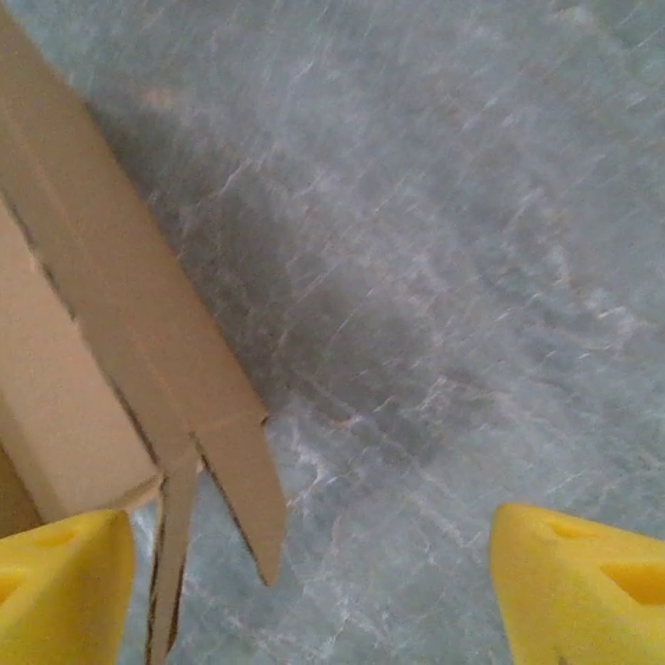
the box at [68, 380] sideways correction ... Left by 12.8 cm.
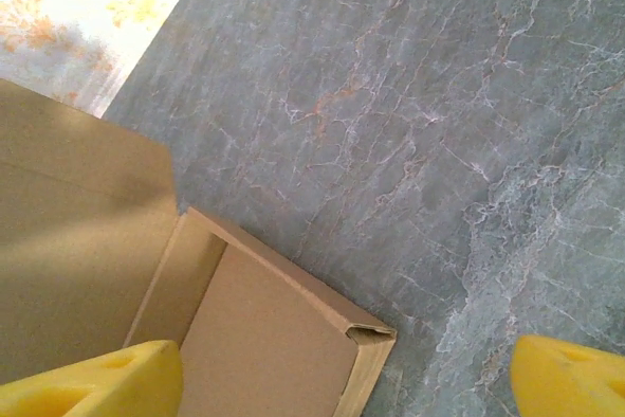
the box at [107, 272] sideways correction ... Left by 12.5 cm.
